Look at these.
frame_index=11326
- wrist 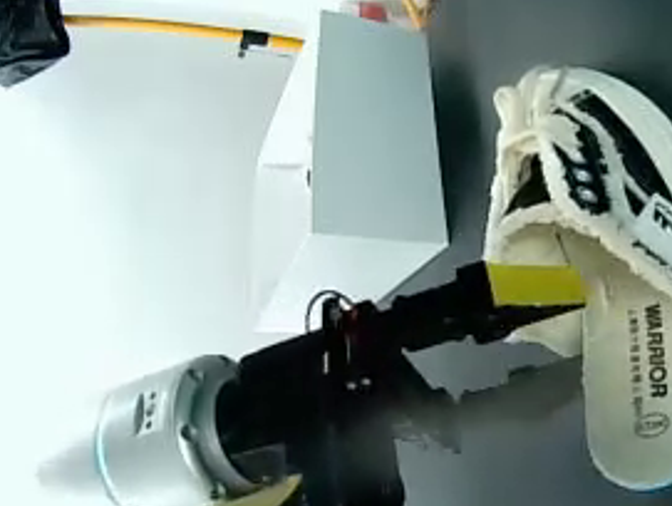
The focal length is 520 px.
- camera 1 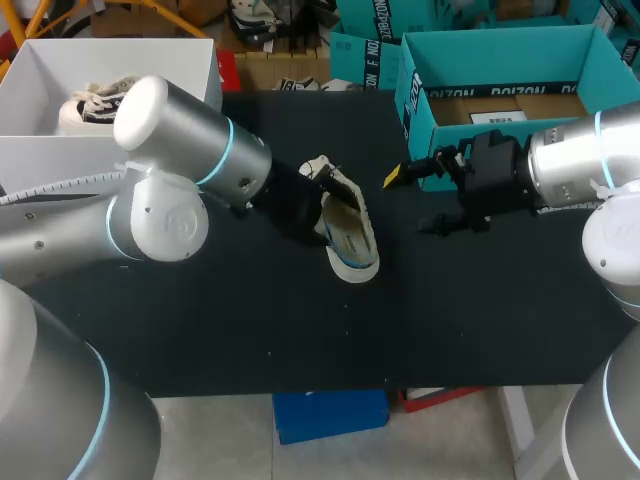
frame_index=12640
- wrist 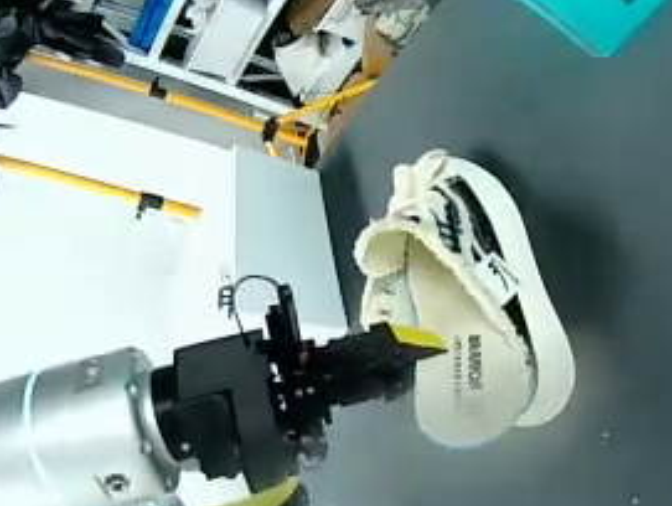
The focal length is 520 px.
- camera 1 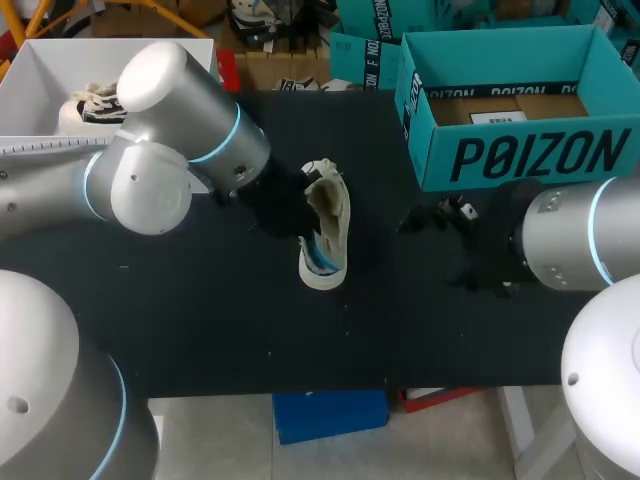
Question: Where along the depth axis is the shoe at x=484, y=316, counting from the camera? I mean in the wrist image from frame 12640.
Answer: About 33.3cm.

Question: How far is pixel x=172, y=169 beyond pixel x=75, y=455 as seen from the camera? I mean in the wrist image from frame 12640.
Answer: 201.7cm, approximately.

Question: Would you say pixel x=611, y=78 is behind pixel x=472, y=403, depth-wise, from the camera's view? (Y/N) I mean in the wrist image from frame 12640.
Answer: Y.

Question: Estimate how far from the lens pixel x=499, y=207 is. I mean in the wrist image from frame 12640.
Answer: It's roughly 40.2cm from the lens.

